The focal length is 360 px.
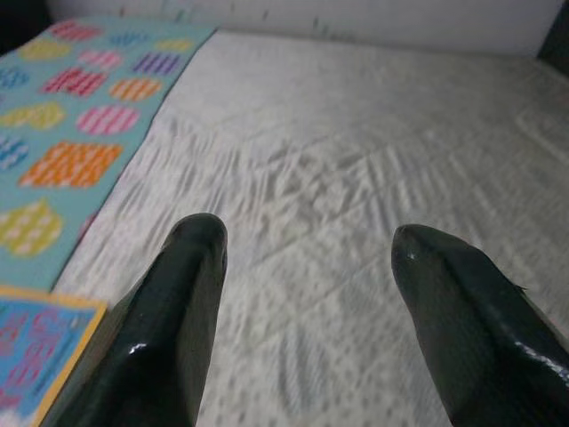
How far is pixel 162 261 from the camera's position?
74mm

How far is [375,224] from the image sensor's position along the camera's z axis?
59.2 cm

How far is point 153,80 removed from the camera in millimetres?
947

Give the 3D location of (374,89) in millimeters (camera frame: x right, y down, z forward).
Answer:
(249, -363, 1026)

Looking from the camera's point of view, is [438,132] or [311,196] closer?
[311,196]

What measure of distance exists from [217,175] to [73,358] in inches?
14.70

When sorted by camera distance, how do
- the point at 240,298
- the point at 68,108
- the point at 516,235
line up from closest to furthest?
the point at 240,298 < the point at 516,235 < the point at 68,108

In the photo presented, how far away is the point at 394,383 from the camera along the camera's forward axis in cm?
39.7

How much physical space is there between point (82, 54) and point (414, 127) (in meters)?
0.94

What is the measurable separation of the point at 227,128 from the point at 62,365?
55.4 cm

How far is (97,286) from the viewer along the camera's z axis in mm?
466

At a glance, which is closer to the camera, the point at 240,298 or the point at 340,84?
the point at 240,298

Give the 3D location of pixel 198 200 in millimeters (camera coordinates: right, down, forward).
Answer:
(-151, -26, 607)

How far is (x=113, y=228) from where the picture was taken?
54.5 cm

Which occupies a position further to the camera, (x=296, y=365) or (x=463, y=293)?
(x=296, y=365)

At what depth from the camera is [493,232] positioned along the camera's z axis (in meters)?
0.60

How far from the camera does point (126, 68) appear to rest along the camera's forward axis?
0.98m

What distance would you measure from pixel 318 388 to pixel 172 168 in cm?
46.6

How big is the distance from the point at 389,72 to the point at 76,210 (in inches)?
38.87

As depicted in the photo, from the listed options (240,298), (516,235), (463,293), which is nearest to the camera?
(463,293)

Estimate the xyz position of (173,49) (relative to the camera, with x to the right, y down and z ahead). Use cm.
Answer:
(-35.9, -52.4, 112.2)

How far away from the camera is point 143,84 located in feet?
3.03

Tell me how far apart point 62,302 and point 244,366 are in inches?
9.27
